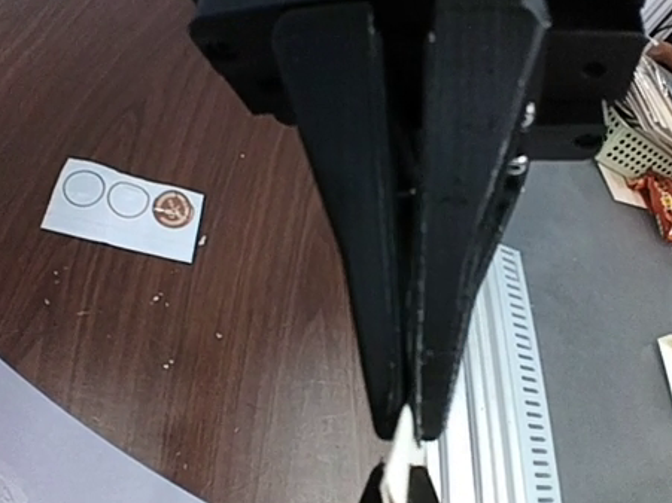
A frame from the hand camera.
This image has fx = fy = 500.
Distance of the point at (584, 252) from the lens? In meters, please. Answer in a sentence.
The point at (584, 252) is at a depth of 0.565 meters.
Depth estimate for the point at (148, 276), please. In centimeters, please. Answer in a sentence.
The distance from the camera to the point at (148, 276) is 33.5 centimeters.
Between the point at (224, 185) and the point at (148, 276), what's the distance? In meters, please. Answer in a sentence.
The distance separating the point at (224, 185) and the point at (148, 276) is roughly 0.108 meters.
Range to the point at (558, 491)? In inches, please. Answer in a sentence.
From the viewpoint of this photo, the point at (558, 491) is 13.9 inches away.
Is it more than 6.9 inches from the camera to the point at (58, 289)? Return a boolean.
True
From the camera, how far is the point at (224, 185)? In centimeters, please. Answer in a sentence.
The distance between the lens and the point at (224, 185) is 40.6 centimeters.
